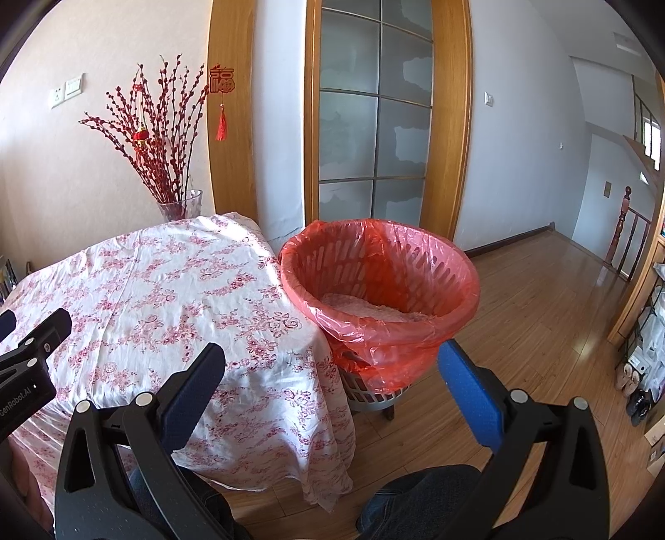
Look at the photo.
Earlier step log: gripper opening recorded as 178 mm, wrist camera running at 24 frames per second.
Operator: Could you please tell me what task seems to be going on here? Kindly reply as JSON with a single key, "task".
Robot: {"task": "handling the bag that lines a trash bin"}
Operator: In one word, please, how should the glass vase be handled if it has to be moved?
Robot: Gently
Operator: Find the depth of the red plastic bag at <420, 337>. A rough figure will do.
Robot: Maybe 24 centimeters.
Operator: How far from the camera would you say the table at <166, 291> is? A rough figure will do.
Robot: Somewhere near 29 centimeters.
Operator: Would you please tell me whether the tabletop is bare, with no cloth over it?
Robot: No, a cloth covers it.
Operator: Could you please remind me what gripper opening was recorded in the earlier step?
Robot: 178 mm
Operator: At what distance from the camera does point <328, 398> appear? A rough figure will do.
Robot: It's roughly 30 centimeters from the lens.
